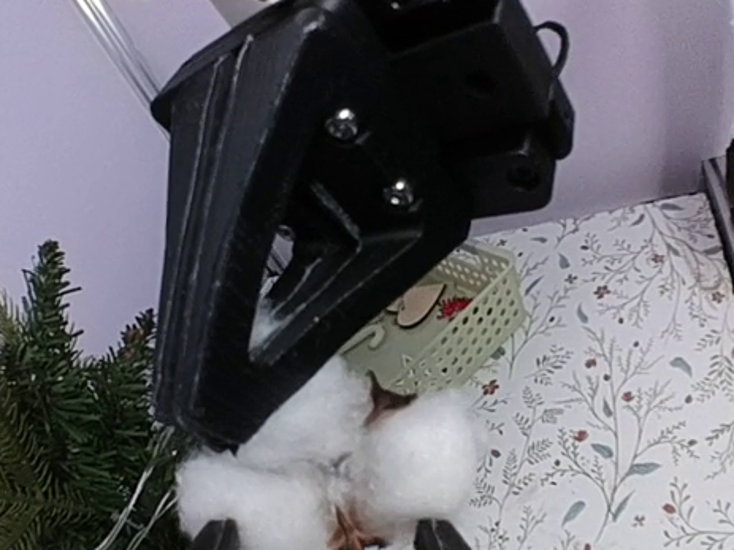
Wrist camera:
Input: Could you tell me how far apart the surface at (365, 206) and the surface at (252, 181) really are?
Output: 1.4 inches
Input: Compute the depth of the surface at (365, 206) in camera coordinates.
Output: 4.7 inches
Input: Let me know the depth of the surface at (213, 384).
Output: 3.5 inches
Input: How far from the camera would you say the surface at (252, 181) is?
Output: 3.5 inches
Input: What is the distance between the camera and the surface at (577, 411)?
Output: 18.1 inches
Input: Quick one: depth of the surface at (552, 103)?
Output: 4.5 inches
